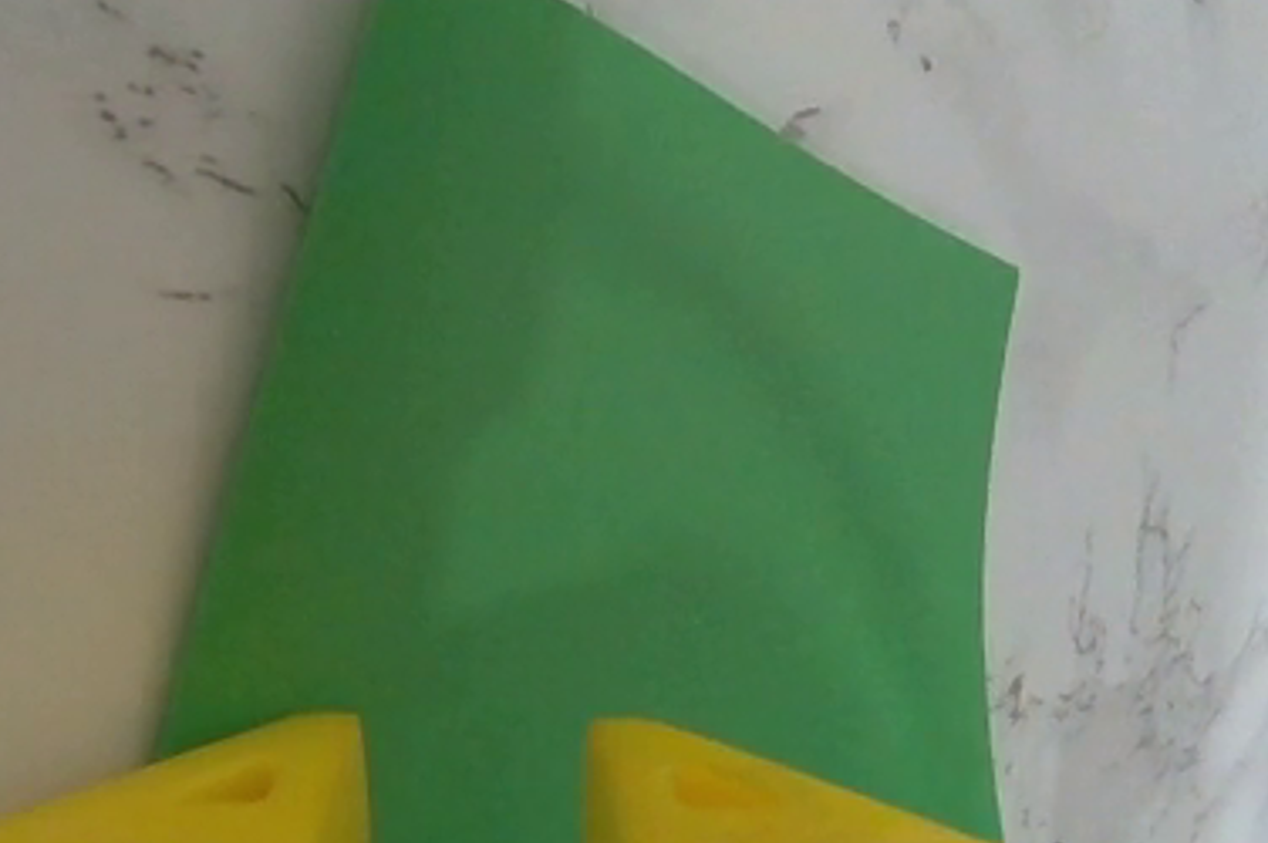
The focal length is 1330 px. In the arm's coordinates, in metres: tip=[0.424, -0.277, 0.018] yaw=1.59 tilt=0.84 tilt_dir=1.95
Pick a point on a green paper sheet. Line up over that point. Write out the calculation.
Green paper sheet: at (635, 416)
Where the gripper would land: (424, 759)
Error right in the image ≈ 0.023 m
Error up in the image ≈ 0.023 m
Image right, in the arm's axes = (cos(yaw), sin(yaw)) = (cos(1.59), sin(1.59)) = (-0.019, 1.000)
Image up, in the arm's axes = (-sin(yaw), cos(yaw)) = (-1.000, -0.019)
Move = error right * image right + error up * image up = 0.023 * (-0.019, 1.000) + 0.023 * (-1.000, -0.019) = (-0.023, 0.023) m
Target = tip + move = (0.424, -0.277) + (-0.023, 0.023) = (0.401, -0.254) m
Distance to move = sqrt((-0.023)^2 + 0.023^2) = 0.033 m
Already lined up (within 0.02 m)? 0.033 >= 0.02, so no
